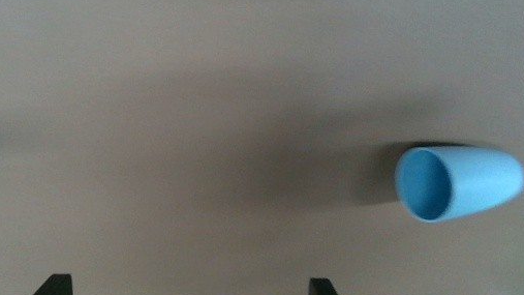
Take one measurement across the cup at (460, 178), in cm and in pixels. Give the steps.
Actual span: about 7.3 cm
Edge pixels: (460, 146), (460, 215)
Span in pixels = 215 - 146 = 69 px
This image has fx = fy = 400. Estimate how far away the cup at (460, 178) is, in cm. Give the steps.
Distance = focal length * actual span / span in pixels = 400 * 7.3 / 69 = 42.3 cm
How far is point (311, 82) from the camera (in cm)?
37.6
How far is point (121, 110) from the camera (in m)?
0.353
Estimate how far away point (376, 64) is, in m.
0.381
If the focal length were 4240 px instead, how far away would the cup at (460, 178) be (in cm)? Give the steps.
Distance = focal length * actual span / span in pixels = 4240 * 7.3 / 69 = 448.6 cm
